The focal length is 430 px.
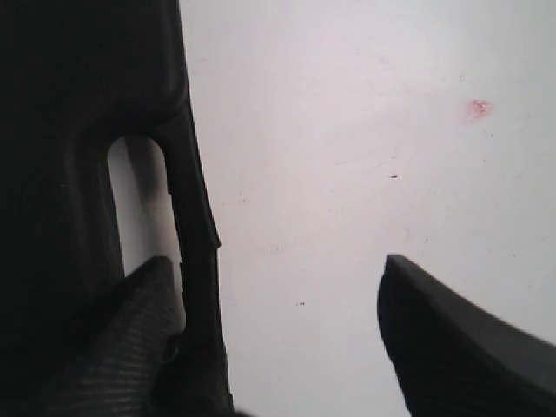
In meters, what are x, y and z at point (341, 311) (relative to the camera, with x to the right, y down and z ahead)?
(0.037, 0.069, 0.241)

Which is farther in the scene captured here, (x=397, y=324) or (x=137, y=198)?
(x=137, y=198)

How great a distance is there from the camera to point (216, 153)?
21.7 centimetres

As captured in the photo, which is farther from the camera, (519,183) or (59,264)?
(519,183)

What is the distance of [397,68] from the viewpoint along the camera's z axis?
239 millimetres

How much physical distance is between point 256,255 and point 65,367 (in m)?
0.165

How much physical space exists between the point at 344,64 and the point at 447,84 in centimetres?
6.5

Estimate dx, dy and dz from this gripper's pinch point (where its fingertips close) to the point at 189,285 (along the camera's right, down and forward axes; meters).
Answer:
(-0.034, 0.004, 0.040)

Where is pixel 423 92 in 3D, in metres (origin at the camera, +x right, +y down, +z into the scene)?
(0.084, -0.055, 0.245)

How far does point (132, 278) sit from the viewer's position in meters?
0.099

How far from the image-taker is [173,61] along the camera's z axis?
0.505ft

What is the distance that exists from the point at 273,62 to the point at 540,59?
6.71 inches

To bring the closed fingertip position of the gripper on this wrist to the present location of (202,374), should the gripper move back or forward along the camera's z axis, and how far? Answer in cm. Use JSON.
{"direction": "forward", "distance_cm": 4.4}

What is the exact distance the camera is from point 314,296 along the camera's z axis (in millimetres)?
236

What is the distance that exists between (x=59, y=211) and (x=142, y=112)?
44 mm

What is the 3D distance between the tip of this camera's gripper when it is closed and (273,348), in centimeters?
12.4

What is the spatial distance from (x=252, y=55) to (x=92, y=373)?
0.589ft

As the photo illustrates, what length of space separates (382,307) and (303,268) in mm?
116

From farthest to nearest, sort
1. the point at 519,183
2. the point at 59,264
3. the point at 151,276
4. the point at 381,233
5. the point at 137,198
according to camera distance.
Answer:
1. the point at 519,183
2. the point at 381,233
3. the point at 137,198
4. the point at 59,264
5. the point at 151,276

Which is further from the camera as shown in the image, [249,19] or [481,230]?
[481,230]

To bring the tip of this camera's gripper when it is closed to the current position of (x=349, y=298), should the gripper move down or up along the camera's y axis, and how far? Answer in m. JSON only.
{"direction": "down", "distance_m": 0.030}

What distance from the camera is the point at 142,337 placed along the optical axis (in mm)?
94

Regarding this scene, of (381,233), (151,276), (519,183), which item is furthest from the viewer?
(519,183)

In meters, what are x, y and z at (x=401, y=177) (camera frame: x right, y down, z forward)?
(0.072, -0.007, 0.245)

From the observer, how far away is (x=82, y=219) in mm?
149

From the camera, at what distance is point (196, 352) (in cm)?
16.3

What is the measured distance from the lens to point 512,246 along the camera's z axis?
26.9 cm
